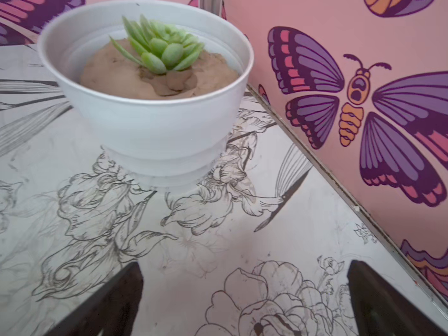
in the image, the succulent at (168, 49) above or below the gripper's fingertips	Above.
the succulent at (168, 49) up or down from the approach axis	Up.
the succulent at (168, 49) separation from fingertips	124 mm.
